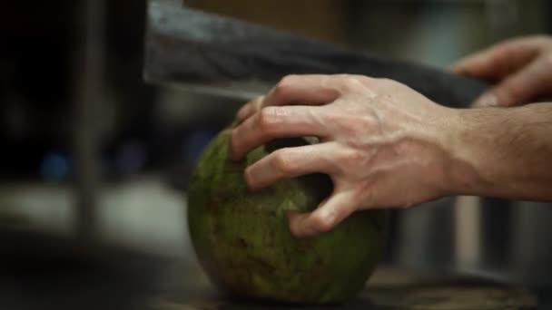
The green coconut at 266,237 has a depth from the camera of 84.3 cm.
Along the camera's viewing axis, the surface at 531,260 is 108.1 cm out.
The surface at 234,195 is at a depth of 85.5 cm.
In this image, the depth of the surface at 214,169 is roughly 87.8 cm.
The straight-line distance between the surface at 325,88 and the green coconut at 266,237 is 11.5 cm.
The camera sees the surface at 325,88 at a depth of 84.2 cm.
